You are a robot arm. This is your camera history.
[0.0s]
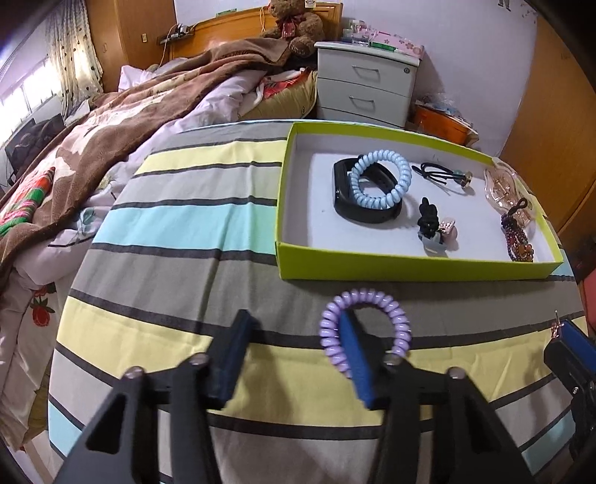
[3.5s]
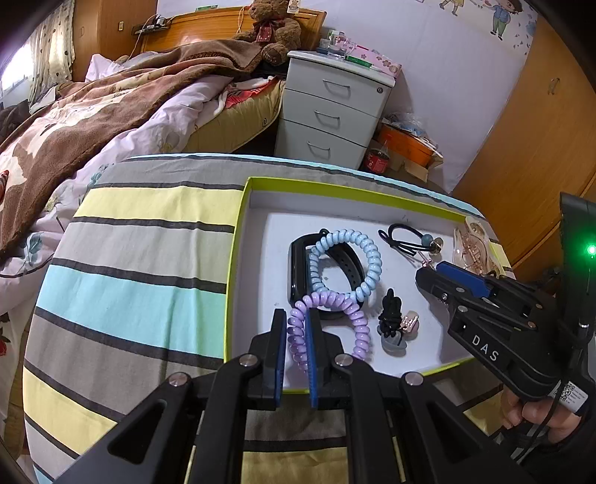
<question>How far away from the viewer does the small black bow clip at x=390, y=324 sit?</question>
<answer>About 0.140 metres.</answer>
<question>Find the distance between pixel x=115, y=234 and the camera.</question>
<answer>About 0.156 metres.</answer>
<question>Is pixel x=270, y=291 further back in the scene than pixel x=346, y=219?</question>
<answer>No.</answer>
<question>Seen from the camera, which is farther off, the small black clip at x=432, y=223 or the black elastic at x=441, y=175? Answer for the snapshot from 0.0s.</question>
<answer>The black elastic.</answer>
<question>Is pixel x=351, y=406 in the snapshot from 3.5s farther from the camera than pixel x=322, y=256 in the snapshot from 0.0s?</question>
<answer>No.</answer>
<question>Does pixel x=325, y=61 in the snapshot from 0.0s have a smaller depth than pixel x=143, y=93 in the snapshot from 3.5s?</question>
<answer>No.</answer>
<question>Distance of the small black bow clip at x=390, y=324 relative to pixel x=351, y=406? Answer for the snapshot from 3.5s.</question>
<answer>About 0.094 metres.</answer>
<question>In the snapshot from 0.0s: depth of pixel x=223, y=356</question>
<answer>About 0.080 metres.</answer>
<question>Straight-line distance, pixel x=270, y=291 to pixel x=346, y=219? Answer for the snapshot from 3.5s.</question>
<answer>About 0.103 metres.</answer>
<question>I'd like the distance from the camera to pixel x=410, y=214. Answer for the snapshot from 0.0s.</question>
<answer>About 0.166 metres.</answer>
